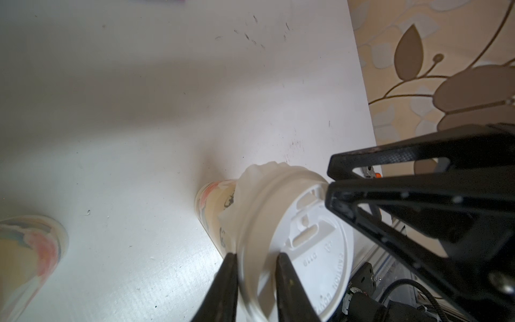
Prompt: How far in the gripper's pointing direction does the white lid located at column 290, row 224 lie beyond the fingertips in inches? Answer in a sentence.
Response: In the pointing direction, the distance still to close between the jaws and the white lid is 0.3 in.

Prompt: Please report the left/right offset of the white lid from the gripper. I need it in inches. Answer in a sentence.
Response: The side-to-side move that centers the gripper on the white lid is 0.7 in right.

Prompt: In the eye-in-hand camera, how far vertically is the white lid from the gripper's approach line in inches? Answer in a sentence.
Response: To line the gripper up with the white lid in its own frame, it must move 0.7 in up.

